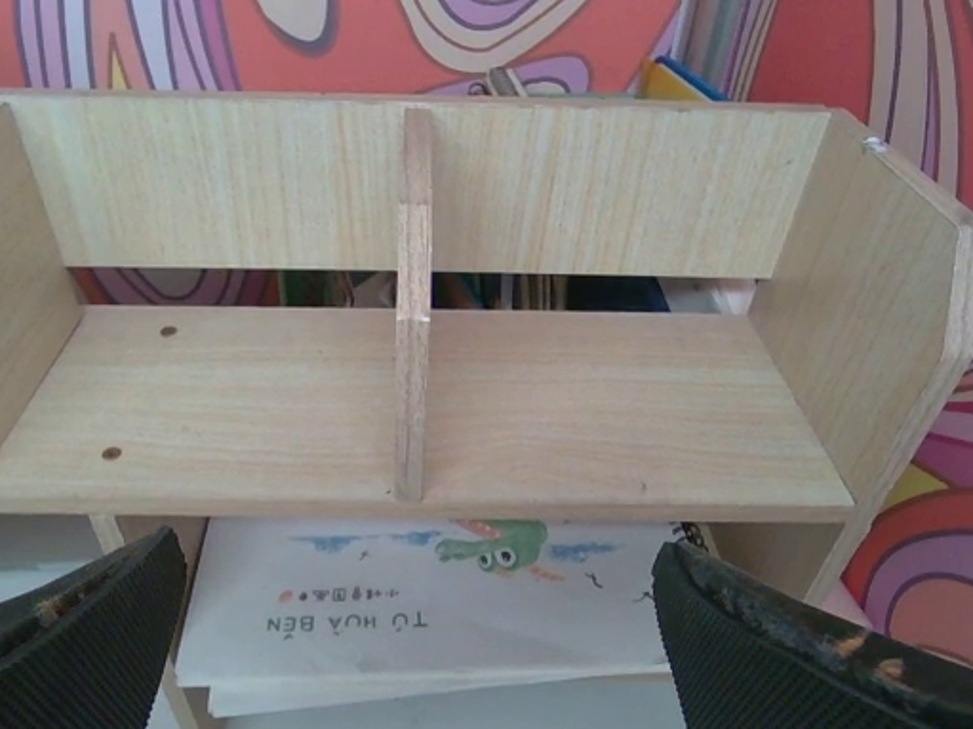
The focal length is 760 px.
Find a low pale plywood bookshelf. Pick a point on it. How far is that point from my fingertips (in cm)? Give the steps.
Where the fingertips would meet: at (418, 553), depth: about 14.9 cm
Low pale plywood bookshelf: at (768, 423), depth: about 34.7 cm
Forward = object depth - fingertip depth = 34.7 - 14.9 = 19.8 cm
Right of the fingertips: about 16.0 cm
Down from the fingertips: about -3.7 cm
Total distance = sqrt(forward^2 + right^2 + down^2) = sqrt(19.8^2 + 16.0^2 + (-3.7)^2) = 25.7 cm
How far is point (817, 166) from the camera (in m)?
0.341
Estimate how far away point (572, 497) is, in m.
0.312
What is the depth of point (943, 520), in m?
0.430
